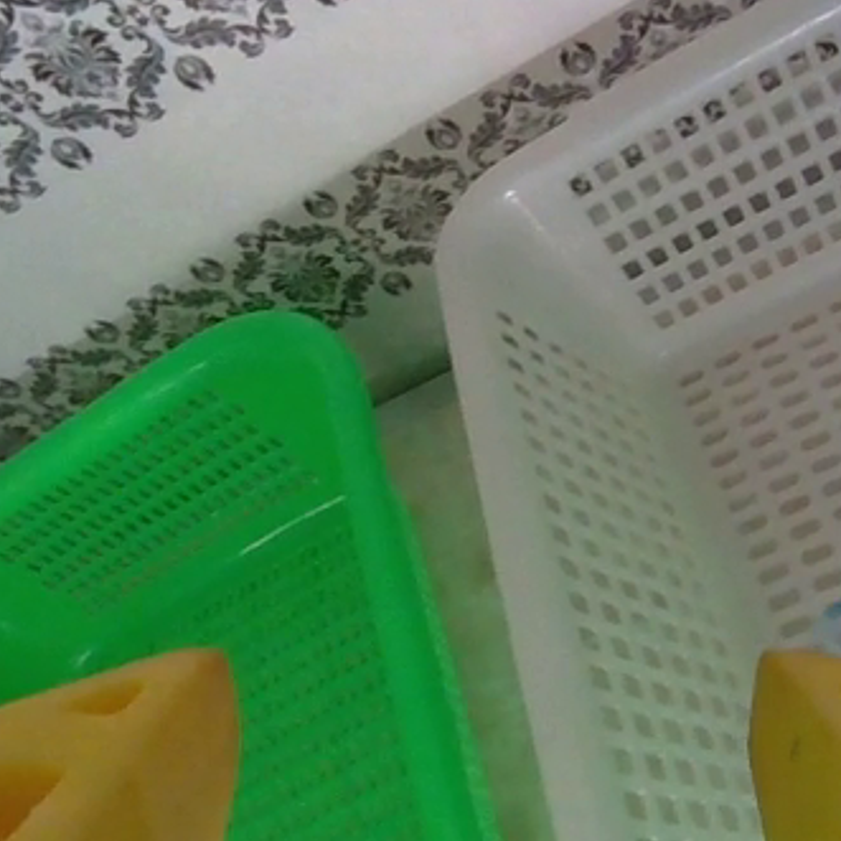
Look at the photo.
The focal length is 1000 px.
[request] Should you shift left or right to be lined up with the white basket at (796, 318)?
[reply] right
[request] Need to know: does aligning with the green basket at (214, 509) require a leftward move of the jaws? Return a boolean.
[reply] true
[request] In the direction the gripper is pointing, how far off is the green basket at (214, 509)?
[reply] around 28.6 centimeters
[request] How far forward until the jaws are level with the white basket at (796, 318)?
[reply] around 27.4 centimeters
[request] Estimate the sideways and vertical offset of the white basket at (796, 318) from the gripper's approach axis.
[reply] 11.8 centimeters right, 9.1 centimeters down
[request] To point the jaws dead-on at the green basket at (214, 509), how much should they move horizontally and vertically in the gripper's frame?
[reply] 11.8 centimeters left, 18.8 centimeters down
